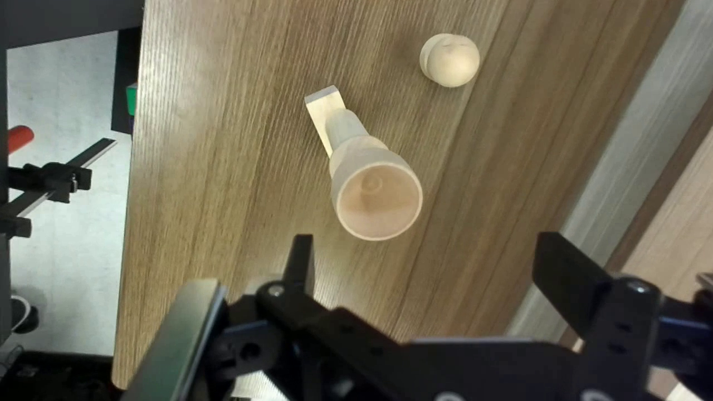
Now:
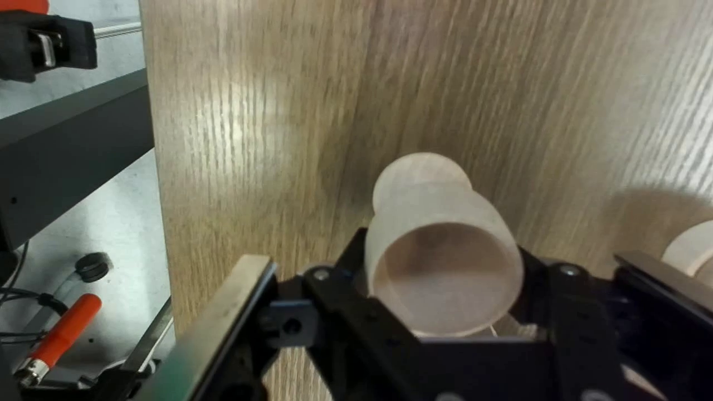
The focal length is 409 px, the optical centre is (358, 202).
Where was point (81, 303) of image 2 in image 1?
[16, 131]
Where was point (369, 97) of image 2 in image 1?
out of view
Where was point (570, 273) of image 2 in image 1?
on the gripper
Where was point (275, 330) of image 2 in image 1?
on the gripper
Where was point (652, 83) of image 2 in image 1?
out of view
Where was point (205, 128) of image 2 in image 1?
out of view
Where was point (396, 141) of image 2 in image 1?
out of view
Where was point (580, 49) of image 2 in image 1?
out of view
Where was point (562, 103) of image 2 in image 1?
out of view
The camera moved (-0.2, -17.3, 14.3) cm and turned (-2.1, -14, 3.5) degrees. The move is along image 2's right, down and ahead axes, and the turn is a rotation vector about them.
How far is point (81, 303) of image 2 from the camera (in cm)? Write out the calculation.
Same point in image 1: (16, 131)
Lens distortion: small
Corrected for the turn = (16, 131) rotated by (2.1, 14, -3.5) degrees = (155, 142)
Disparity in y = 142 − 303 = -161 px
Pixels from centre = 142 − 202 = -60 px
Depth = (focal length × move down − pixels from centre × move ahead) / disparity = (409 × (-17.3) − (-60) × 14.3) / (-161) = (-7075.7 − (-858)) / (-161) = -6217.7 / (-161) = 38.6 cm
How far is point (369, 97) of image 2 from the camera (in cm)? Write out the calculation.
Same point in image 1: out of view, so can't triangulate
Depth ≈ 16.4 cm
